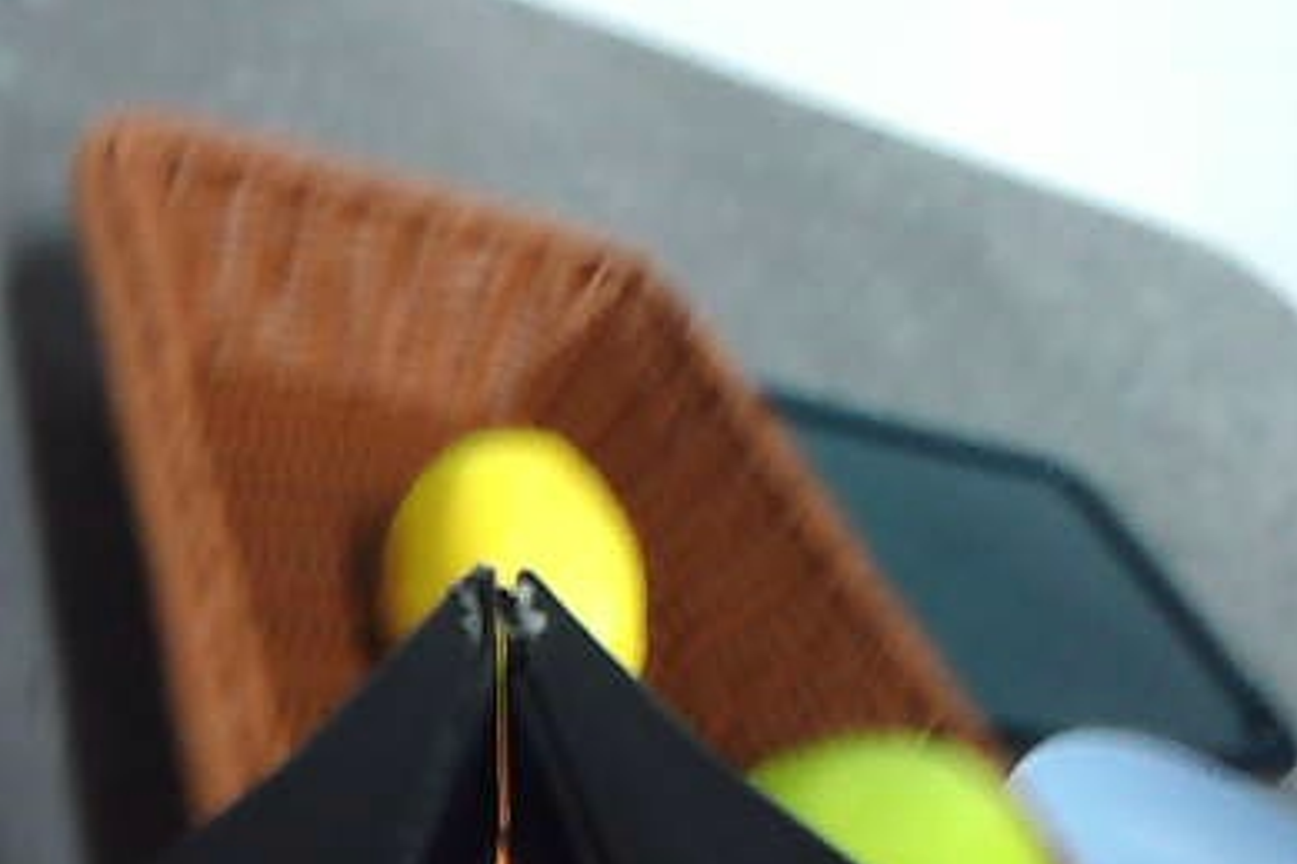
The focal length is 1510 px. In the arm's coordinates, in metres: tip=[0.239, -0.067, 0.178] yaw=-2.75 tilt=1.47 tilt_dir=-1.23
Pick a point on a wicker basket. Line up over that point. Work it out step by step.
Wicker basket: at (285, 348)
Where the gripper would land: below the picture
Gap right in the picture ≈ -0.002 m
Gap up in the picture ≈ 0.269 m
Picture right, in the arm's axes = (cos(yaw), sin(yaw)) = (cos(-2.75), sin(-2.75)) = (-0.924, -0.382)
Picture up, in the arm's axes = (-sin(yaw), cos(yaw)) = (0.382, -0.924)
Move = gap right * picture right + gap up * picture up = -0.002 * (-0.924, -0.382) + 0.269 * (0.382, -0.924) = (0.105, -0.248) m
New position = tip + move = (0.239, -0.067) + (0.105, -0.248) = (0.344, -0.315) m
Length of the move = sqrt(0.105^2 + (-0.248)^2) = 0.269 m
Lined up before the move (within 0.02 m)? 0.269 >= 0.02, so no
